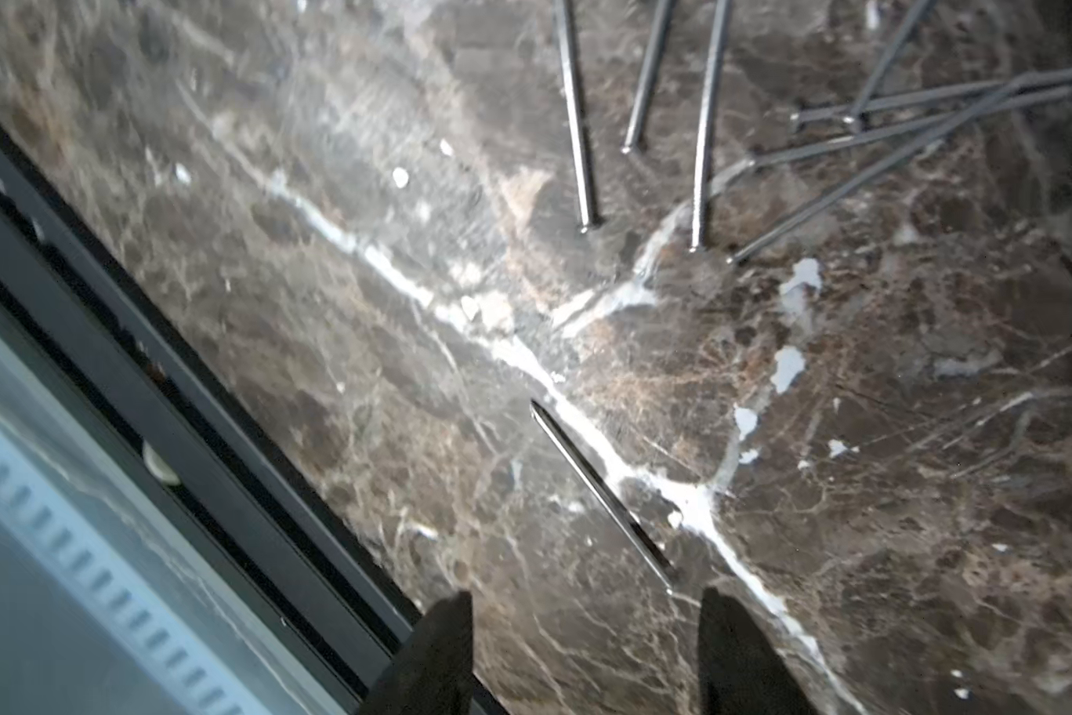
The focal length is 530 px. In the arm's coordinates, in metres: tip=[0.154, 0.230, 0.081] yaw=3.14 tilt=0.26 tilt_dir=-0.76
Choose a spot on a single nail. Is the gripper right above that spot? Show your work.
Single nail: pixel (600, 491)
Where the gripper would land: (626, 423)
Gap right in the picture ≈ -0.008 m
Gap up in the picture ≈ -0.024 m
Picture right, in the arm's axes = (cos(yaw), sin(yaw)) = (cos(3.14), sin(3.14)) = (-1.000, 0.002)
Picture up, in the arm's axes = (-sin(yaw), cos(yaw)) = (-0.002, -1.000)
Move = gap right × picture right + gap up × picture up = -0.008 × (-1.000, 0.002) + (-0.024) × (-0.002, -1.000) = (0.008, 0.024) m
Target = tip + move = (0.154, 0.230) + (0.008, 0.024) = (0.162, 0.254) m
Length of the move = √(0.008² + 0.024²) = 0.025 m
Lined up (within 0.02 m)? 0.025 ≥ 0.02, so no
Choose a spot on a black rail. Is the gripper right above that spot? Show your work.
Black rail: pixel (117, 336)
Where the gripper would land: (626, 423)
Gap right in the picture ≈ -0.181 m
Gap up in the picture ≈ 0.016 m
Picture right, in the arm's axes = (cos(yaw), sin(yaw)) = (cos(3.14), sin(3.14)) = (-1.000, 0.002)
Picture up, in the arm's axes = (-sin(yaw), cos(yaw)) = (-0.002, -1.000)
Move = gap right × picture right + gap up × picture up = -0.181 × (-1.000, 0.002) + 0.016 × (-0.002, -1.000) = (0.181, -0.016) m
Target = tip + move = (0.154, 0.230) + (0.181, -0.016) = (0.335, 0.214) m
Length of the move = √(0.181² + (-0.016)²) = 0.182 m
Lined up (within 0.02 m)? 0.182 ≥ 0.02, so no
